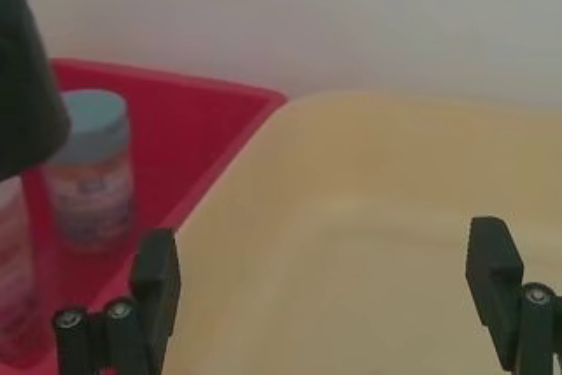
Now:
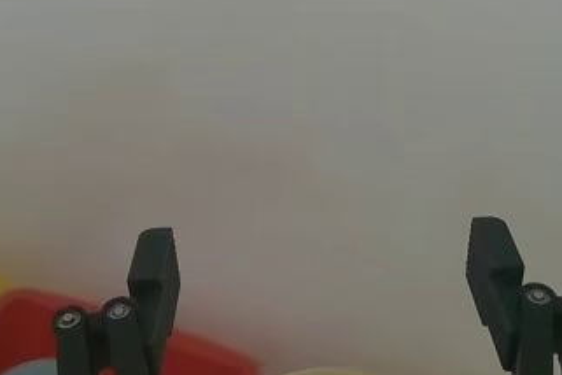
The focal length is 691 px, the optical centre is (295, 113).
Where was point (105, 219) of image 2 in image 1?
out of view
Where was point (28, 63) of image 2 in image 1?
out of view
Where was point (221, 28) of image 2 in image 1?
out of view
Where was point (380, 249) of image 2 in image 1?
out of view
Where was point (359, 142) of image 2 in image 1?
out of view
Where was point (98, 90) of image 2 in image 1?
out of view
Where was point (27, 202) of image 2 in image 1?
out of view
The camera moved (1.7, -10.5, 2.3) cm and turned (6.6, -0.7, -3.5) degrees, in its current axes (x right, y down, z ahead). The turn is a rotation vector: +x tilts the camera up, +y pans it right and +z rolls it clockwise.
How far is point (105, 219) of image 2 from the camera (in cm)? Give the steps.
Same point in image 1: out of view, so can't triangulate
Estimated depth ≈ 46.2 cm
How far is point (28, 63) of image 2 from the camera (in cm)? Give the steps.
Same point in image 1: out of view, so can't triangulate
Estimated depth ≈ 44.4 cm
